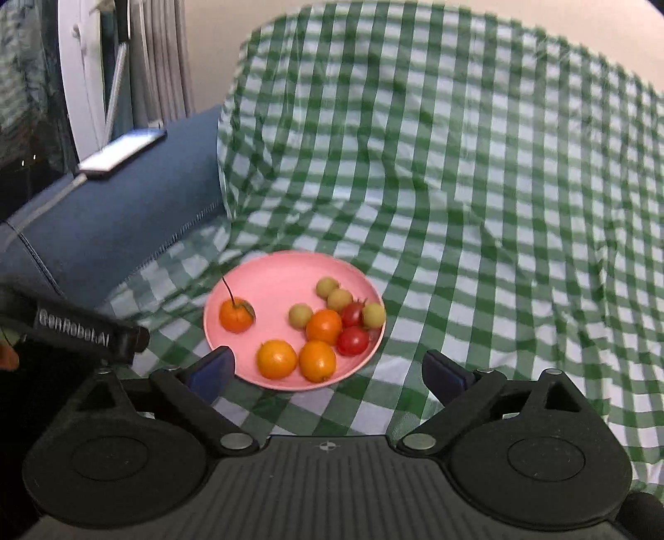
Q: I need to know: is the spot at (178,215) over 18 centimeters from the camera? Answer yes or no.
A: yes
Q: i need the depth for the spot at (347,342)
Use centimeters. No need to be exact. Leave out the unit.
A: 30
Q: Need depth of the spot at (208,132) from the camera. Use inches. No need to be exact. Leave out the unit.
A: 18
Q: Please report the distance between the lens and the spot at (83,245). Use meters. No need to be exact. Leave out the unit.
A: 0.26
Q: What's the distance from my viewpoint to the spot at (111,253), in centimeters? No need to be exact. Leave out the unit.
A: 30
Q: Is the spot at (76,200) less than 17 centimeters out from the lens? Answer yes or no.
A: no
